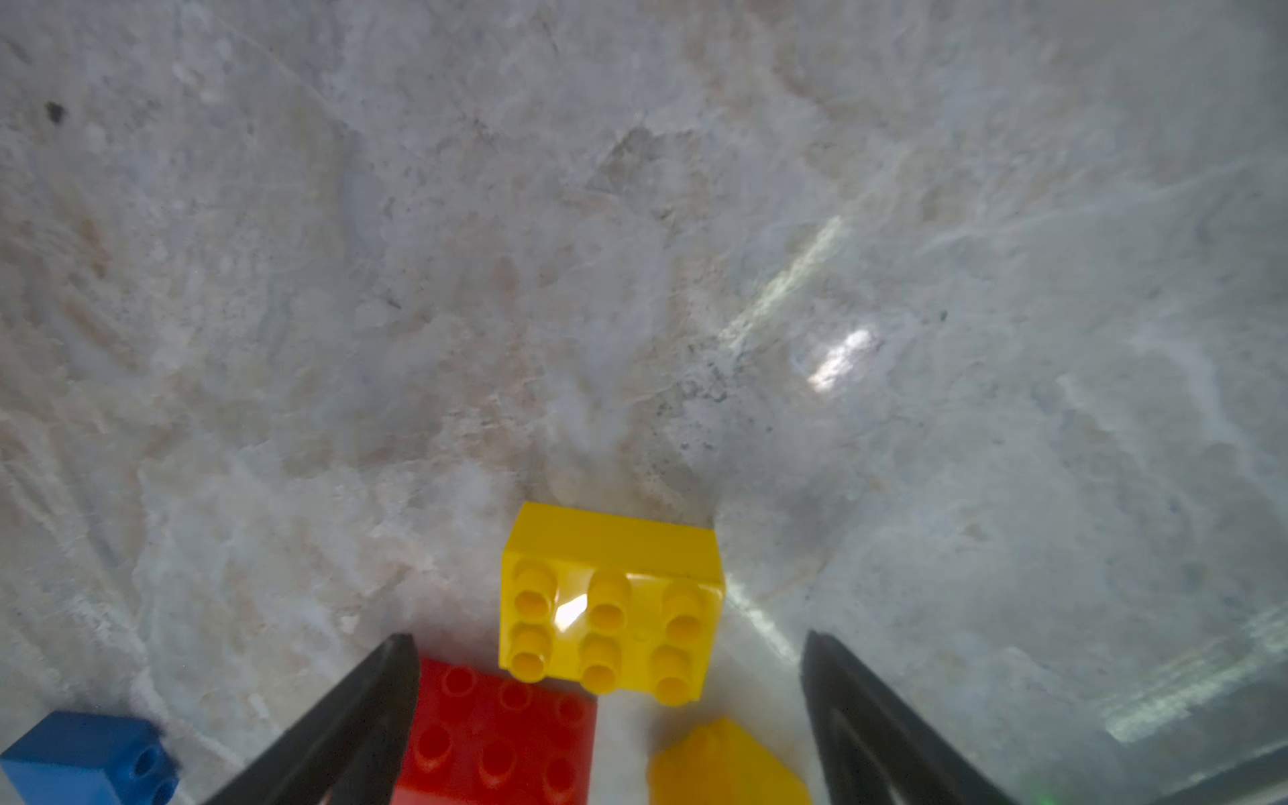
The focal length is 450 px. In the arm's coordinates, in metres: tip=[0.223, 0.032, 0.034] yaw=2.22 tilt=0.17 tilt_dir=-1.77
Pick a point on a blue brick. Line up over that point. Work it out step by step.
Blue brick: pixel (87, 759)
Where the gripper would land: (610, 637)
Gap right in the picture ≈ -0.170 m
Gap up in the picture ≈ -0.072 m
Picture right, in the arm's axes = (cos(yaw), sin(yaw)) = (cos(2.22), sin(2.22)) = (-0.605, 0.797)
Picture up, in the arm's axes = (-sin(yaw), cos(yaw)) = (-0.797, -0.605)
Move = gap right × picture right + gap up × picture up = -0.170 × (-0.605, 0.797) + (-0.072) × (-0.797, -0.605) = (0.160, -0.092) m
Target = tip + move = (0.223, 0.032) + (0.160, -0.092) = (0.383, -0.060) m
Distance to move = √(0.160² + (-0.092)²) = 0.185 m
Lined up to begin with (within 0.02 m)? 0.185 ≥ 0.02, so no
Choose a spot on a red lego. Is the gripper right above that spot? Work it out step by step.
Red lego: pixel (503, 739)
Where the gripper would land: (610, 637)
Gap right in the picture ≈ -0.028 m
Gap up in the picture ≈ -0.038 m
Picture right, in the arm's axes = (cos(yaw), sin(yaw)) = (cos(2.22), sin(2.22)) = (-0.605, 0.797)
Picture up, in the arm's axes = (-sin(yaw), cos(yaw)) = (-0.797, -0.605)
Move = gap right × picture right + gap up × picture up = -0.028 × (-0.605, 0.797) + (-0.038) × (-0.797, -0.605) = (0.047, 0.001) m
Target = tip + move = (0.223, 0.032) + (0.047, 0.001) = (0.270, 0.033) m
Distance to move = √(0.047² + 0.001²) = 0.047 m
Lined up (within 0.02 m)? 0.047 ≥ 0.02, so no
